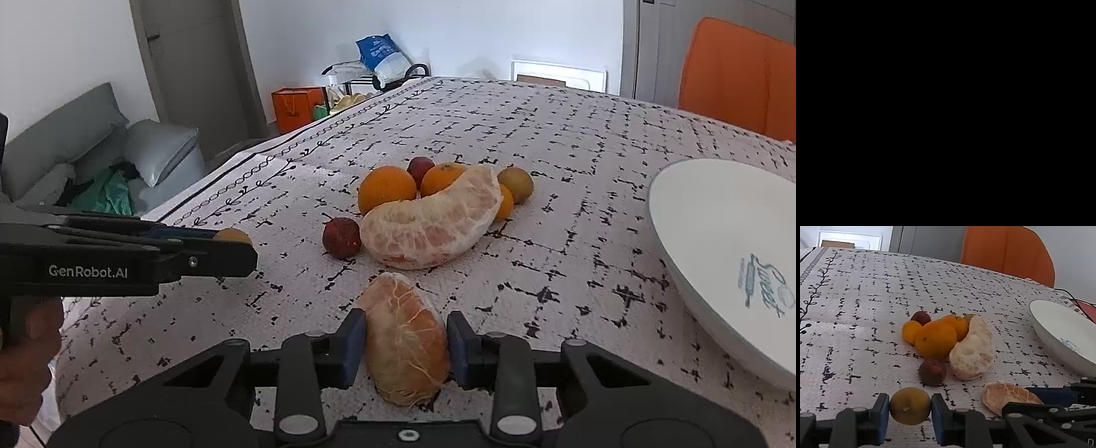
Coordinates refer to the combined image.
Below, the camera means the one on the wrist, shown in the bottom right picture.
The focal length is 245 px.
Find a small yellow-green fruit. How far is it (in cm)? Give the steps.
Pixel: (910, 406)
Endpoints: (910, 387), (910, 425)
Size in the image = 425 − 387 = 38 px
Physical size ≈ 2.3 cm
Depth = focal length × physical size ÷ size in the image = 245 × 2.3 ÷ 38 = 14.8 cm
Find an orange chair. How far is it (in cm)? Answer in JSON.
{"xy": [1007, 249], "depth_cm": 88.6}
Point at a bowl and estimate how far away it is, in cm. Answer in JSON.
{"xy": [1075, 336], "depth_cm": 37.8}
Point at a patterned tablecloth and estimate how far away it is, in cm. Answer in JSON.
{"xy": [848, 306], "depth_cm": 29.9}
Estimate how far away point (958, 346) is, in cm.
23.5
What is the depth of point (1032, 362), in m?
0.29
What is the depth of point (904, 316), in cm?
31.4
